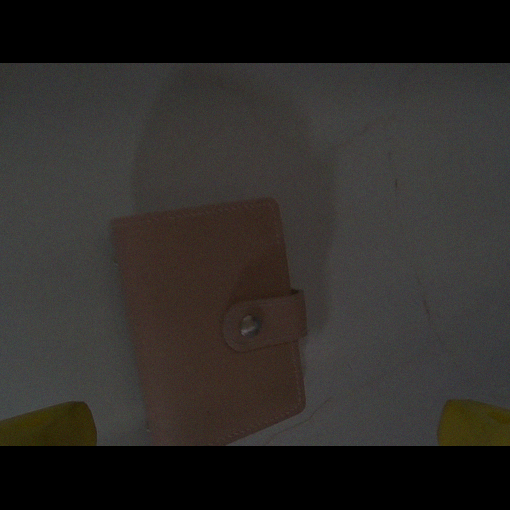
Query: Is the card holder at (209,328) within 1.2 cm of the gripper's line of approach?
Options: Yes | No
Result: No
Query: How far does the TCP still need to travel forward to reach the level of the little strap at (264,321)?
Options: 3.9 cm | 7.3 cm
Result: 7.3 cm
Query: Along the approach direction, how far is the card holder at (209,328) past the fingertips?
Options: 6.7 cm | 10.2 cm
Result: 6.7 cm
